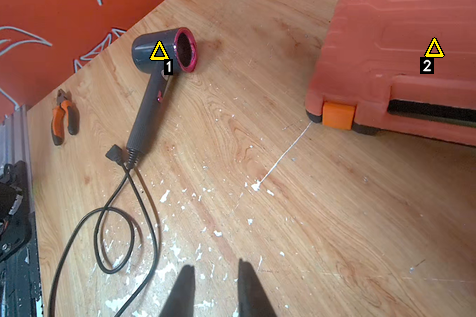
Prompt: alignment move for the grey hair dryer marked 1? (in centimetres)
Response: 11.0 left; 3.6 up

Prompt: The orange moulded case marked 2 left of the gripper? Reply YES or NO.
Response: NO

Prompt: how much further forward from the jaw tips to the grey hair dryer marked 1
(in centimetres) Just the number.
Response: 39.3

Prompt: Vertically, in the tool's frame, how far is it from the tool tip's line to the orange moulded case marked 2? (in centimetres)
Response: 6.0 up

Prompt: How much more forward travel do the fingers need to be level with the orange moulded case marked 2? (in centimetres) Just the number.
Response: 21.8

